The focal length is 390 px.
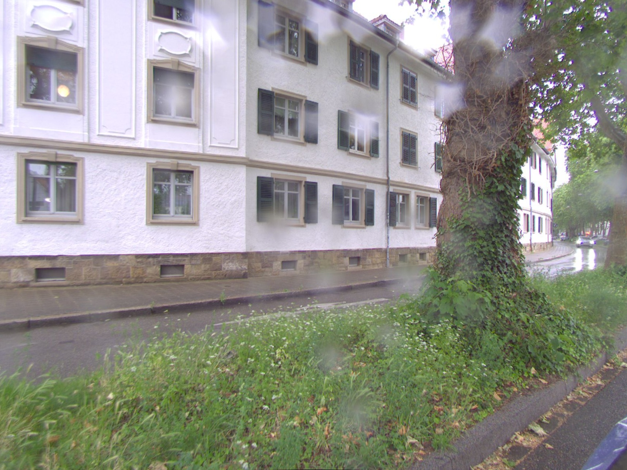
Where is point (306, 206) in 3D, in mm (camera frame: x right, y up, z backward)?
(-251, 1006, -14486)

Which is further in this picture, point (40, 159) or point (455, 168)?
point (40, 159)

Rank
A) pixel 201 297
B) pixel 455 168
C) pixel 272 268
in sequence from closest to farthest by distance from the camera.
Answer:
pixel 455 168, pixel 201 297, pixel 272 268

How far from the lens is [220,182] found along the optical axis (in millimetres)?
12523

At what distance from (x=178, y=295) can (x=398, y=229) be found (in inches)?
456

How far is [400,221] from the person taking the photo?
18690 millimetres

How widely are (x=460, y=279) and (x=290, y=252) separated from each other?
9750mm

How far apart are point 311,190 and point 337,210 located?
158cm

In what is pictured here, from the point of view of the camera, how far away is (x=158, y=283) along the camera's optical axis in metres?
11.4

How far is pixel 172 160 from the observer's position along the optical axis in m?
11.9

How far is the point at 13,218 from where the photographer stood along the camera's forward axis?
10.4 m

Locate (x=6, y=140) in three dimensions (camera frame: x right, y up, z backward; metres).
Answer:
(-8.01, 2.39, -10.23)

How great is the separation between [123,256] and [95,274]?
85 cm

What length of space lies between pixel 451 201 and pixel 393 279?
8.67m

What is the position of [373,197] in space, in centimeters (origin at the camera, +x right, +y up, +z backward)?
(264, 155, -1695)

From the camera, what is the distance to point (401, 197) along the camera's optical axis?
1877cm

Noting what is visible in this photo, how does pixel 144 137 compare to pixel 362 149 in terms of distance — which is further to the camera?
pixel 362 149

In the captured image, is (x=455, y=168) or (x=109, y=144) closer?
(x=455, y=168)

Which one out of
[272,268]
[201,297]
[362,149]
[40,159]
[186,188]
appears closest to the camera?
[201,297]

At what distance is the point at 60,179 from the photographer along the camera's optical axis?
11.3 metres

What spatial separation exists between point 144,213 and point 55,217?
87.2 inches

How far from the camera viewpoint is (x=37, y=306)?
8.06 metres

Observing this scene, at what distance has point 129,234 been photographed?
1150 cm
